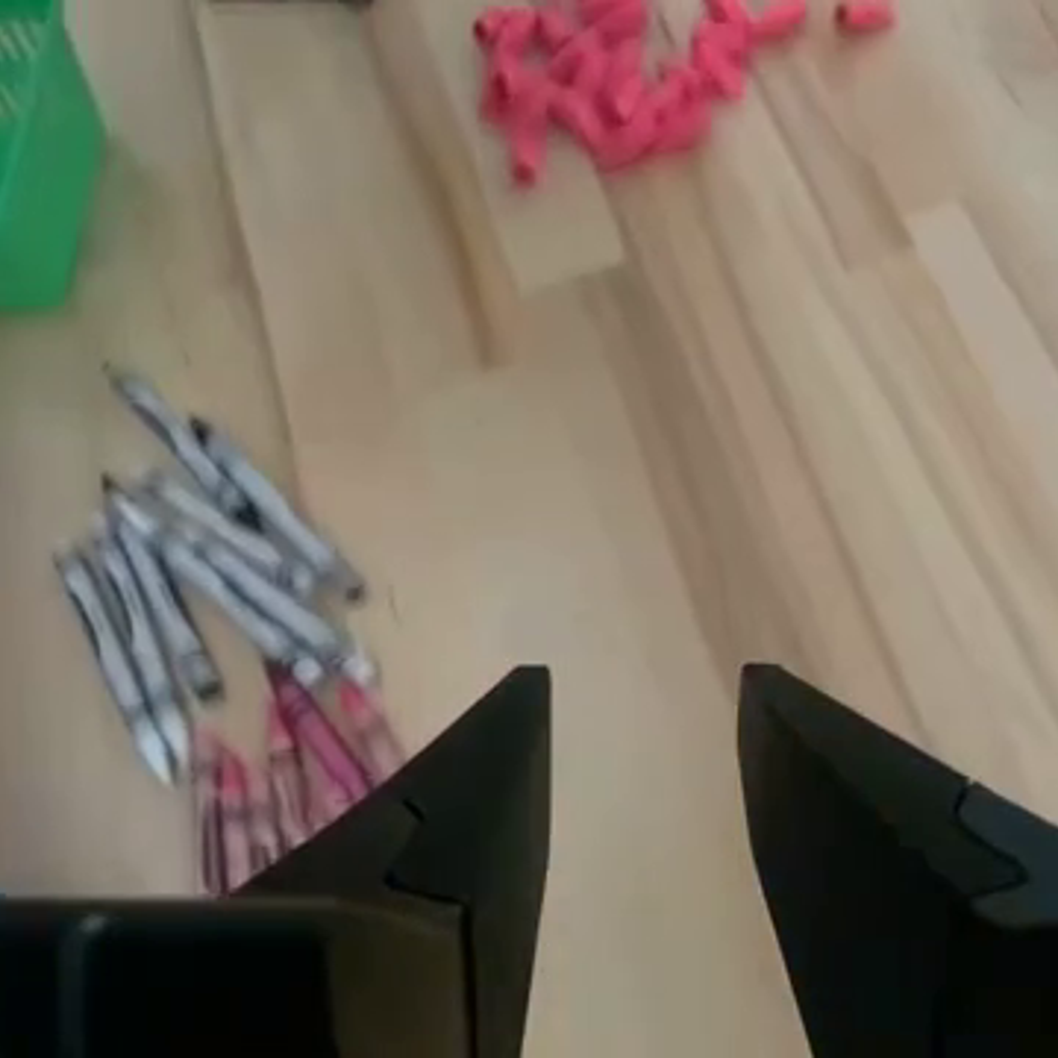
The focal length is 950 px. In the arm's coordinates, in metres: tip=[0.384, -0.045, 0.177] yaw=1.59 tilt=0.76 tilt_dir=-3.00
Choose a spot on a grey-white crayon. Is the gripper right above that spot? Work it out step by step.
Grey-white crayon: pixel (265, 498)
Going straight down, the gripper lands at: (669, 841)
Gap right in the picture: about -0.131 m
Gap up in the picture: about 0.110 m
Picture right, in the arm's axes = (cos(yaw), sin(yaw)) = (cos(1.59), sin(1.59)) = (-0.019, 1.000)
Picture up, in the arm's axes = (-sin(yaw), cos(yaw)) = (-1.000, -0.019)
Move = gap right * picture right + gap up * picture up = -0.131 * (-0.019, 1.000) + 0.110 * (-1.000, -0.019) = (-0.108, -0.133) m
Goal = tip + move = (0.384, -0.045) + (-0.108, -0.133) = (0.276, -0.178) m
Length of the move = sqrt((-0.108)^2 + (-0.133)^2) = 0.171 m
Lined up (within 0.02 m)? 0.171 >= 0.02, so no
